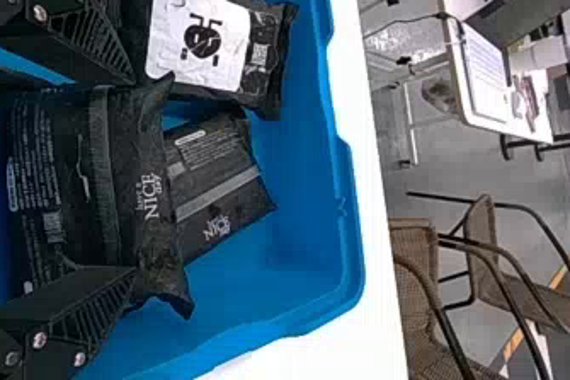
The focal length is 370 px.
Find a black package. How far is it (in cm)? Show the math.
Pixel: (222, 200)
Edge pixels: (194, 123), (230, 235)
Size in pixels = sqrt((230 - 194)^2 + (235 - 123)^2) = 118 px
Real size: about 7.8 cm
Distance from the camera = focal length * real size / size in pixels = 370 * 7.8 / 118 = 24.5 cm
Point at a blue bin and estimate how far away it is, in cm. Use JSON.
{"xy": [278, 282], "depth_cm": 26.9}
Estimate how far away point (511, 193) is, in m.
3.789
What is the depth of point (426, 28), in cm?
280.4
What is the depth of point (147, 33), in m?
0.210
